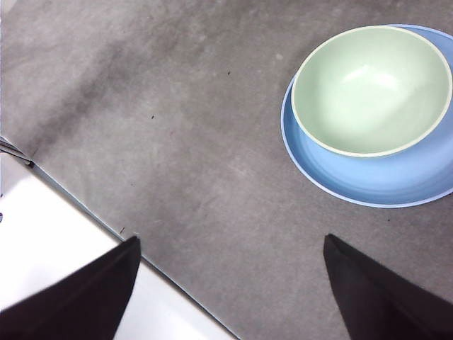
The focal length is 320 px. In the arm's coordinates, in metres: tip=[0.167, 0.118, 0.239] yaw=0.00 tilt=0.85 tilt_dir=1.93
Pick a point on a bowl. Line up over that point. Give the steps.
Bowl: at (371, 88)
Spot straight below the gripper: (315, 285)
Offset right in the image ≈ 0.083 m
Offset up in the image ≈ 0.205 m
Image right, in the arm's axes = (cos(yaw), sin(yaw)) = (cos(0.00), sin(0.00)) = (1.000, 0.000)
Image up, in the arm's axes = (-sin(yaw), cos(yaw)) = (0.000, 1.000)
Move = offset right × image right + offset up × image up = 0.083 × (1.000, 0.000) + 0.205 × (0.000, 1.000) = (0.083, 0.205) m
New position = tip + move = (0.167, 0.118) + (0.083, 0.205) = (0.250, 0.323) m
Length of the move = √(0.083² + 0.205²) = 0.221 m
Lined up before the move (within 0.02 m)? 0.221 ≥ 0.02, so no
